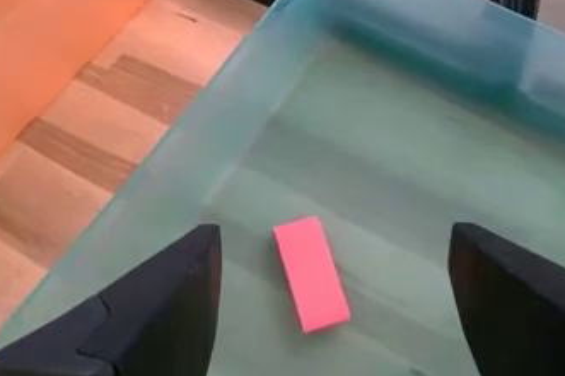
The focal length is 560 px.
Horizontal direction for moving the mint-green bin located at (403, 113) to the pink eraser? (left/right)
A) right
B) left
B) left
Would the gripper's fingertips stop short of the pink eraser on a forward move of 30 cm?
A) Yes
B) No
B) No
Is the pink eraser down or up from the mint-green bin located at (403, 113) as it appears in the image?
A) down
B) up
A) down
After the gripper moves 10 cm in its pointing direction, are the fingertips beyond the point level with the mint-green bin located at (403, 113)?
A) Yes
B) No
B) No
